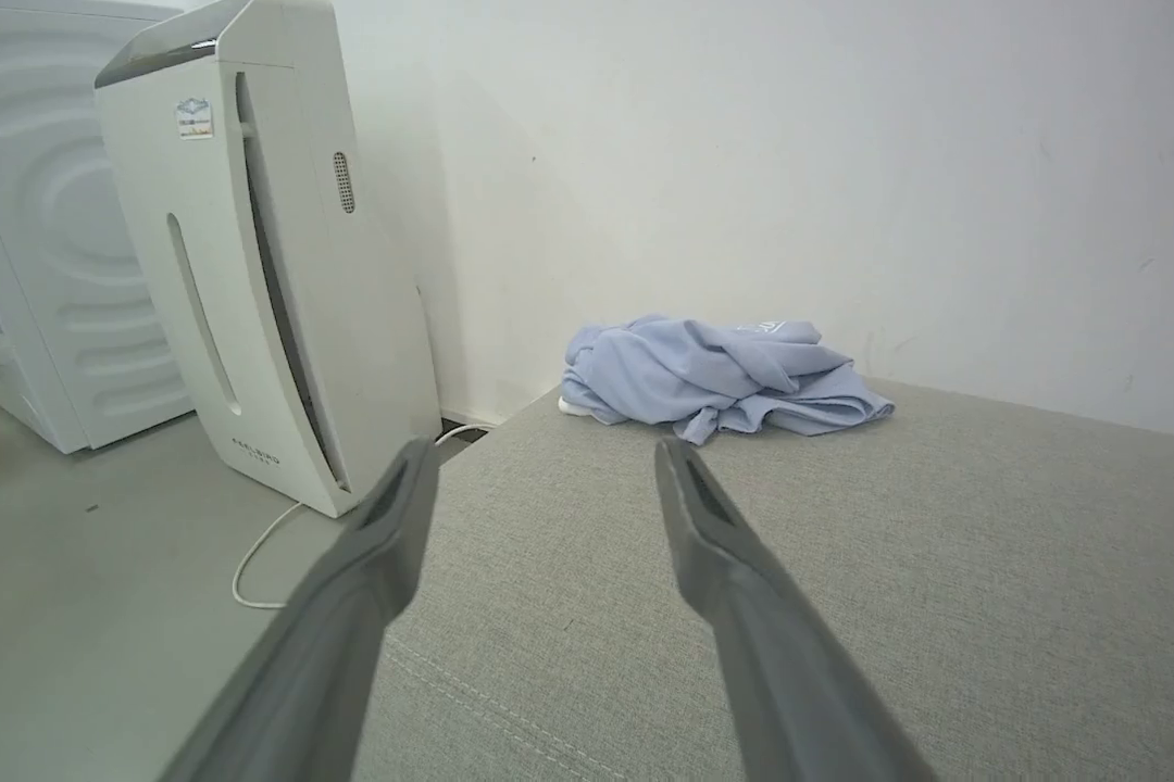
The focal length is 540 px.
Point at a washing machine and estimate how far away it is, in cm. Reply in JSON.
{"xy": [5, 275], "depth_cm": 97.5}
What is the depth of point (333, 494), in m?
0.949
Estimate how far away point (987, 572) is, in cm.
28.4
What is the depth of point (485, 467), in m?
0.442
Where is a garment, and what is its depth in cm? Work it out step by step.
Location: (658, 370)
Edges: (564, 375), (867, 388)
Apparent span = sqrt((867 - 564)^2 + (388 - 375)^2) = 303 px
True span ≈ 24.7 cm
Depth = focal length * true span / apparent span = 540 * 24.7 / 303 = 44.0 cm
